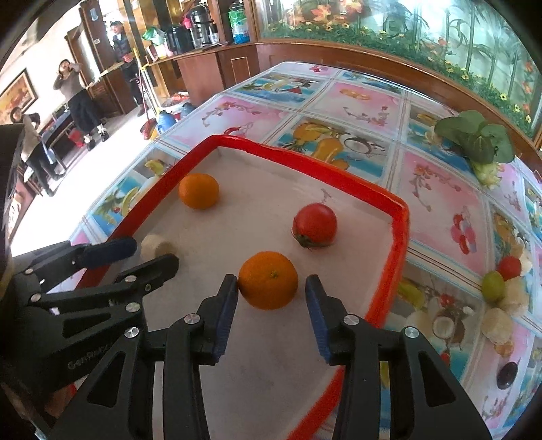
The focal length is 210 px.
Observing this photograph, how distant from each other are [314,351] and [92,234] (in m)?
0.25

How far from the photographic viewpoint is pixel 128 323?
0.07 metres

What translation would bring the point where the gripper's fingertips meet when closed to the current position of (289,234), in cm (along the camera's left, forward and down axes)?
(-1.4, 2.9, -3.0)

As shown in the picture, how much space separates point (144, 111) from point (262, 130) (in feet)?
9.98

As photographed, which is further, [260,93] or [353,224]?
[260,93]

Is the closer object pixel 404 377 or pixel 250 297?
pixel 404 377

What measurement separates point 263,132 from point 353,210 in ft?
0.49

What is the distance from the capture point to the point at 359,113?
9.88 inches

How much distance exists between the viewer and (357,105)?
0.862 ft

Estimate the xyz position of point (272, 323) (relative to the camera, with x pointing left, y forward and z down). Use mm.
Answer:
(-2, 125, 64)

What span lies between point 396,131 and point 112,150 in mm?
2655

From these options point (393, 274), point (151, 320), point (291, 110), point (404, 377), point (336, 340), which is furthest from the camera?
point (291, 110)

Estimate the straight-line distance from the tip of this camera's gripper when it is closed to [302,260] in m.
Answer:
0.03

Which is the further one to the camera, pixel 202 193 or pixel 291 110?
pixel 291 110

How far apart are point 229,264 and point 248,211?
49 mm

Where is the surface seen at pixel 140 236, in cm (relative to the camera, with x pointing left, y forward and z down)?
(11.9, 16.7, 1.0)

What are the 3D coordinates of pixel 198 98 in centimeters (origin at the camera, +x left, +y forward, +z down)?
(53.4, 129.7, -96.2)

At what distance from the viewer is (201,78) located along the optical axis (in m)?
1.11

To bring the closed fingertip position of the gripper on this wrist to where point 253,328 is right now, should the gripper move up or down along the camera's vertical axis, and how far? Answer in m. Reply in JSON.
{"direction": "down", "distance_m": 0.031}

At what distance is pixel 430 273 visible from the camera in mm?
128

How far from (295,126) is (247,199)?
0.13 meters

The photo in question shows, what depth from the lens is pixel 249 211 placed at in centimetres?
17.3

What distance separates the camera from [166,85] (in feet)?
4.67

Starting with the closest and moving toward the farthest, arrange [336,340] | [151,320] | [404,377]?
[404,377]
[336,340]
[151,320]

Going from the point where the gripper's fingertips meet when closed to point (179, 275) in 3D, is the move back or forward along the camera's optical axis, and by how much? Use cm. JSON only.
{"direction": "forward", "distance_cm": 1.9}

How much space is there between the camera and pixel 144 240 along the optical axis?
5.68 inches

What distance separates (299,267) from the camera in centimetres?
14.4
